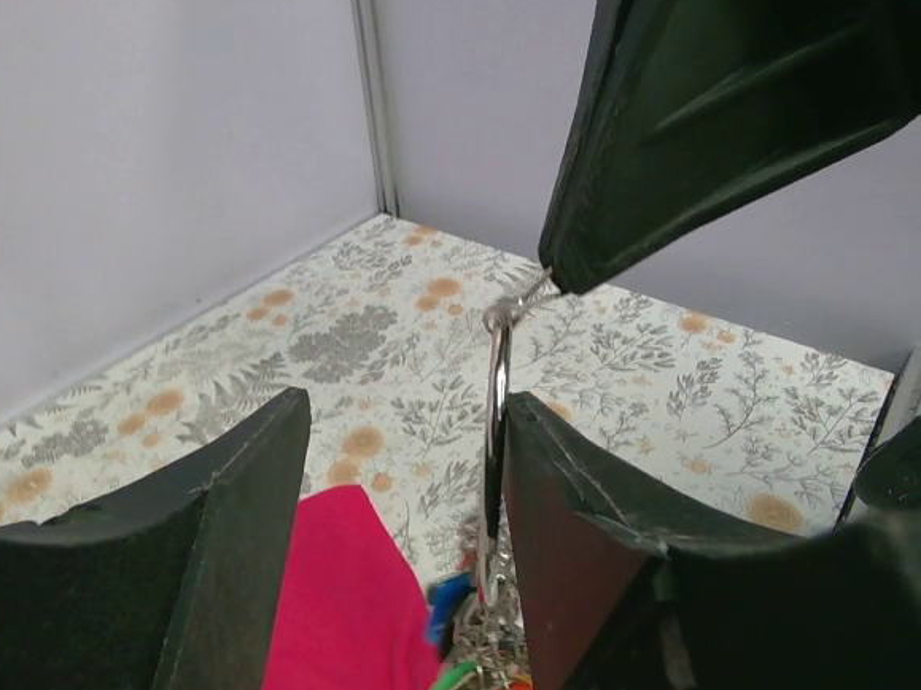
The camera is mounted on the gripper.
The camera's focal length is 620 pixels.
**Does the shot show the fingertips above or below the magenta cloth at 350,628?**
above

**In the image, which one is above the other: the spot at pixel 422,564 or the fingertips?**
the fingertips

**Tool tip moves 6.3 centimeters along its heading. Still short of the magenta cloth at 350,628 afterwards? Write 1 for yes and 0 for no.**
0

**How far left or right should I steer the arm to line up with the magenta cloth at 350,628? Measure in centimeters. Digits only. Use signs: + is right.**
-4.2

